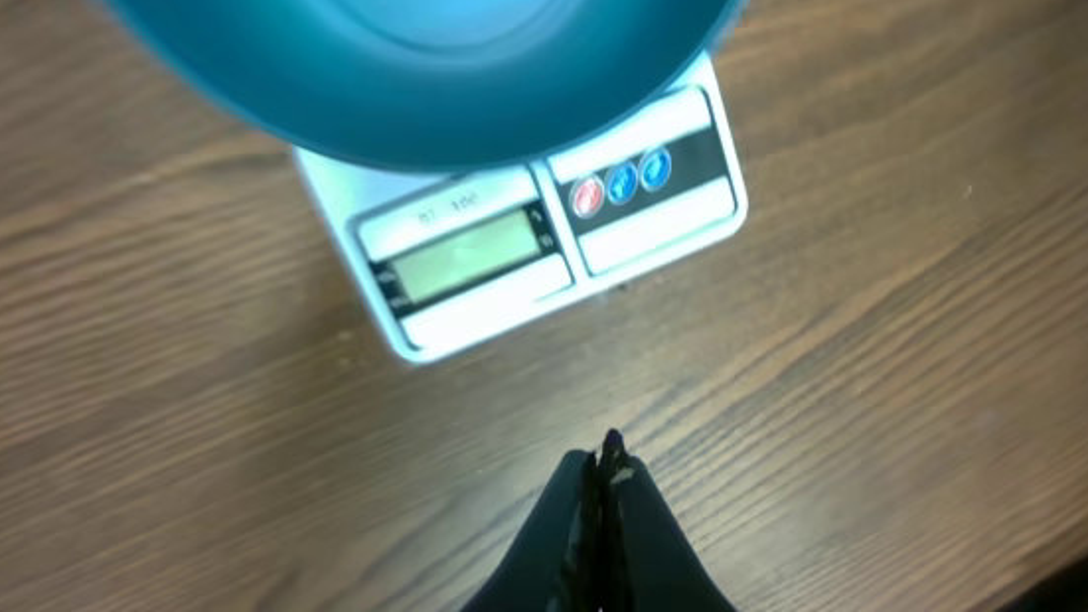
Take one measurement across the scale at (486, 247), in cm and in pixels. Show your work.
True size ≈ 15.5 cm
Edges: (344, 260), (738, 169)
Size in pixels = √((738 - 344)² + (260 - 169)²) = 404 px
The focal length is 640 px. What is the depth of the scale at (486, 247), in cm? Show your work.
Distance from the camera = focal length · true size / size in pixels = 640 · 15.5 / 404 = 24.6 cm
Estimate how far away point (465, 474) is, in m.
0.271
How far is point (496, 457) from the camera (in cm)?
27.2
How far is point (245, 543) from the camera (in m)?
0.254
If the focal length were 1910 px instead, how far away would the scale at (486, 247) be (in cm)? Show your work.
Distance from the camera = focal length · true size / size in pixels = 1910 · 15.5 / 404 = 73.3 cm
